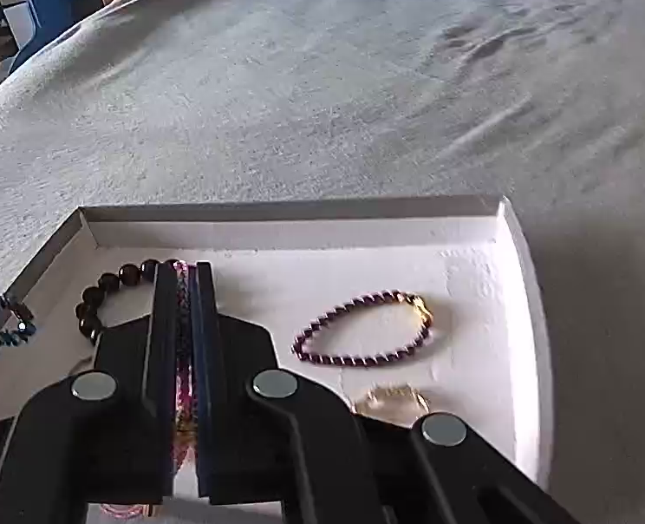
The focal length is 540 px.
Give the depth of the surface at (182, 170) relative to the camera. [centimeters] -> Roughly 44.7 centimeters.
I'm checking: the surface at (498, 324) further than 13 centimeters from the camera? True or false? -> True.
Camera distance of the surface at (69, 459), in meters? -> Roughly 0.065 meters.
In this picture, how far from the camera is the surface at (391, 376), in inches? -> Roughly 10.6 inches.
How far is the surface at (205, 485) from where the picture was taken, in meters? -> Roughly 0.074 meters.
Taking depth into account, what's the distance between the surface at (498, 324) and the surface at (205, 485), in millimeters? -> Roughly 236 millimeters.
